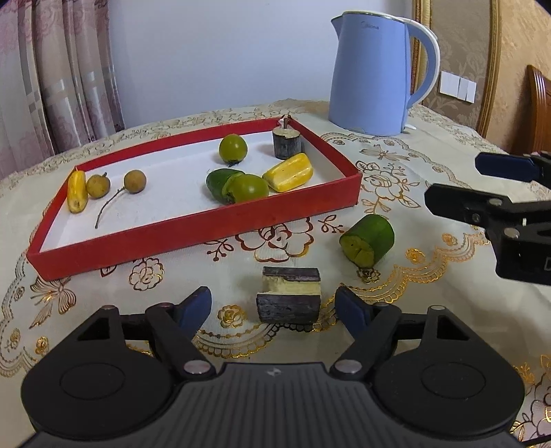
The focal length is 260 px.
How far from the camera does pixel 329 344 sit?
141 millimetres

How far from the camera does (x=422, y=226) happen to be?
0.223 meters

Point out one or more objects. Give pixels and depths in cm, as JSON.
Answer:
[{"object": "blue electric kettle", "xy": [375, 72], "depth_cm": 35.2}, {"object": "dark cane stub", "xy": [287, 142], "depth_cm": 29.8}, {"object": "red tray", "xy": [193, 238], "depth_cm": 19.6}]

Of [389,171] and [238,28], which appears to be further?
[238,28]

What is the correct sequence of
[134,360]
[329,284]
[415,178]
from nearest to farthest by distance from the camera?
[134,360] < [329,284] < [415,178]

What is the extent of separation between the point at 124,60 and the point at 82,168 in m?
1.006

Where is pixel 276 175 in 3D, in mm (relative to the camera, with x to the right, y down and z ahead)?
(3, -52, 249)

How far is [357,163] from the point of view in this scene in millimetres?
321

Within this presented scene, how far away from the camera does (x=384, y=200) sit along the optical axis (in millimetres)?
254

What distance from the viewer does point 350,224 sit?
0.738 ft

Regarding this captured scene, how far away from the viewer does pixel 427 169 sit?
313 millimetres

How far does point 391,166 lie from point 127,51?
1.224 meters

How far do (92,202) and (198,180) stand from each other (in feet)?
0.450

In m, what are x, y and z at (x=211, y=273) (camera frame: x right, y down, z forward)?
(-0.045, 0.032, 0.183)

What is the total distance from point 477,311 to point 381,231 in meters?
0.107

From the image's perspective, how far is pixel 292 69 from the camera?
932 mm

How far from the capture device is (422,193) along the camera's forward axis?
0.264 metres

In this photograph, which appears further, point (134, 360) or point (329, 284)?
point (329, 284)
